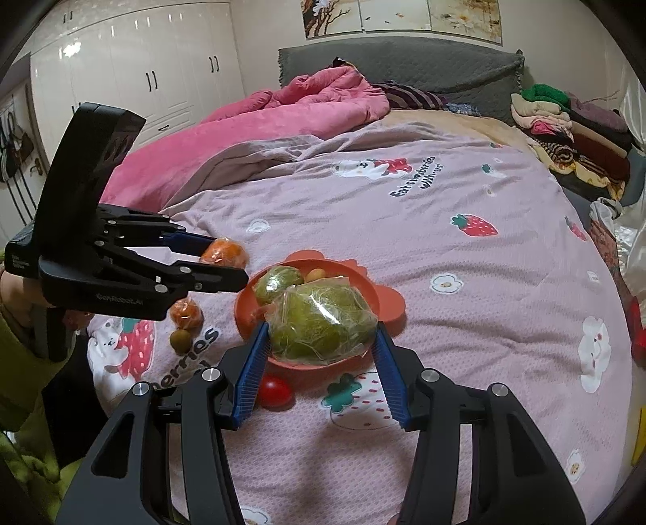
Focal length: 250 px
(1) Sweeping your eyes across the image from right to left, which do you reach first, the wrapped green fruit at (323, 323) or the small brown-green fruit at (181, 341)?
[1] the wrapped green fruit
[2] the small brown-green fruit
Solution: 1
(2) Turn the picture a quarter turn clockwise: would the wrapped green fruit at (323, 323) be above or below the small brown-green fruit at (181, 341)?
[1] below
[2] above
Solution: 1
(3) Would the wrapped green fruit at (323, 323) need a longer hook than the red tomato at (275, 393) to pull it in to the camera?
[1] no
[2] yes
Solution: 1
(4) If the wrapped green fruit at (323, 323) is ranked as less distant from the camera than the small brown-green fruit at (181, 341), is that ranking correct or wrong?
[1] correct
[2] wrong
Solution: 1
